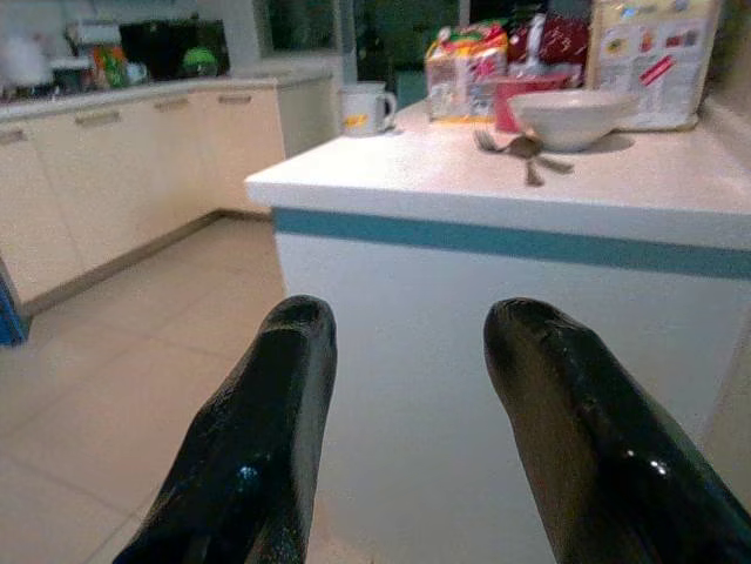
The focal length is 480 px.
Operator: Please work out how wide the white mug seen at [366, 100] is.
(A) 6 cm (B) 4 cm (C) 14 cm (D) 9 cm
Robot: (D)
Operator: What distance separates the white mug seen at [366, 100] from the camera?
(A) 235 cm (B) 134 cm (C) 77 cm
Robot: (C)
